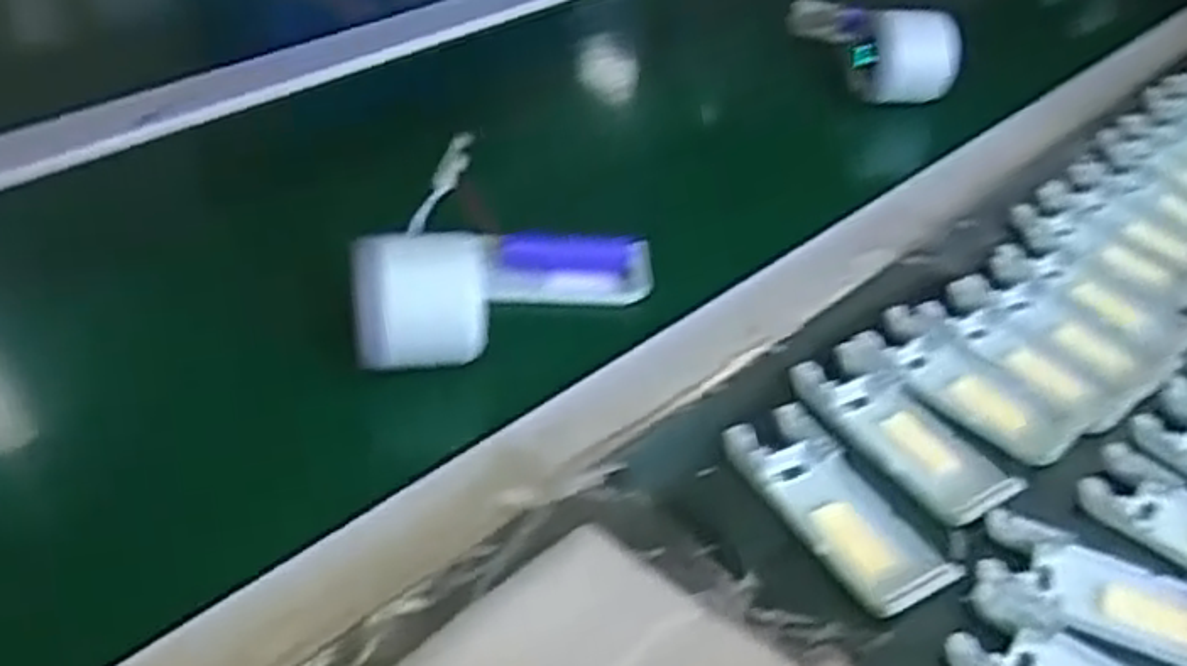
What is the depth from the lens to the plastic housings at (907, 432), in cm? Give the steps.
Edge pixels: (805, 362), (980, 517)
Actual size parallel to the image plane ≈ 10.5 cm
Size in the image = √((980 - 805)² + (517 - 362)²) = 234 px
Focal length ≈ 1110 px
Distance = focal length × actual size / size in the image = 1110 × 10.5 / 234 = 49.8 cm
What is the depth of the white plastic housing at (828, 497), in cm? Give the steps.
Edge pixels: (739, 424), (919, 602)
Actual size parallel to the image plane ≈ 10.5 cm
Size in the image = √((919 - 739)² + (602 - 424)²) = 253 px
Distance = focal length × actual size / size in the image = 1110 × 10.5 / 253 = 46.1 cm
